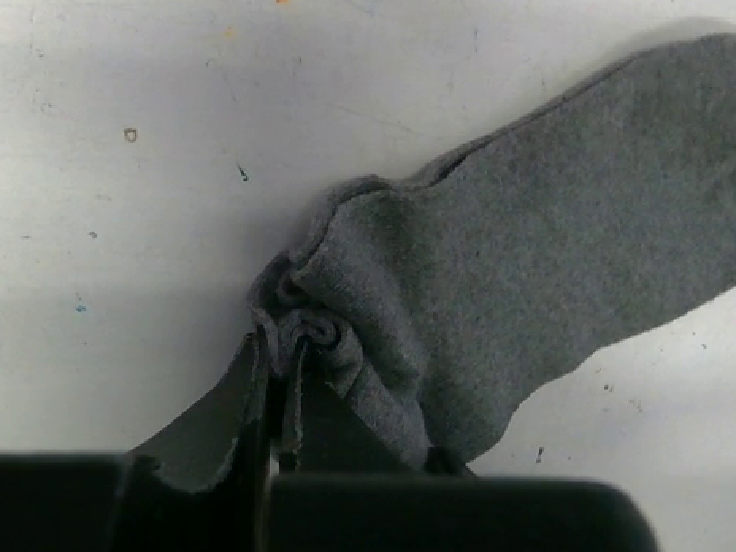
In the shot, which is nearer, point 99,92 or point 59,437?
point 99,92

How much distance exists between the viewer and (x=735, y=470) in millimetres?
283

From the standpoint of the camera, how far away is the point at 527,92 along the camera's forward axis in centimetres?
16.8

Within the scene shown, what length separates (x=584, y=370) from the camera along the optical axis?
0.217 metres

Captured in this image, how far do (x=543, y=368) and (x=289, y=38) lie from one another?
0.424 ft

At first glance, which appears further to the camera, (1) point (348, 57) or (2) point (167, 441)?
(1) point (348, 57)

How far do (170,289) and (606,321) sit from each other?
0.458 ft

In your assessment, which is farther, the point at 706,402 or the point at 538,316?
the point at 706,402

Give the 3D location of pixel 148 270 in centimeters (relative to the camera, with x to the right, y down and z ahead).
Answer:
(-5.0, -0.1, 13.8)

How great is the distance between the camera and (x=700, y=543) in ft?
0.959

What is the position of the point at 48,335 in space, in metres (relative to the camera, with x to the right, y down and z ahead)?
(-0.072, 0.013, 0.133)

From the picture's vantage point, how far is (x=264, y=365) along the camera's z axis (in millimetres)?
118

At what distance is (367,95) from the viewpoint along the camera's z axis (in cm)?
14.8

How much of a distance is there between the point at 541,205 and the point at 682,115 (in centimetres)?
5.0

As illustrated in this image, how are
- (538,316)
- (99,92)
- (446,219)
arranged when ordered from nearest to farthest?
(99,92) → (446,219) → (538,316)

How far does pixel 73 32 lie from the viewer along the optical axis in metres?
0.116

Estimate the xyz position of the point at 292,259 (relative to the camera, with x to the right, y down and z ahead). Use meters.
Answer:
(-0.018, -0.004, 0.149)

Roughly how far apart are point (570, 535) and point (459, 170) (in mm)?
136

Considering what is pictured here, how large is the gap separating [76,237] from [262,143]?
0.046 m

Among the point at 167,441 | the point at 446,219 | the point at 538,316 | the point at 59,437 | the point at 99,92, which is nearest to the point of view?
the point at 167,441

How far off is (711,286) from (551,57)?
0.349 ft

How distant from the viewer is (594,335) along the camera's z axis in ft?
0.682

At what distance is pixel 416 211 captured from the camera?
0.160 metres
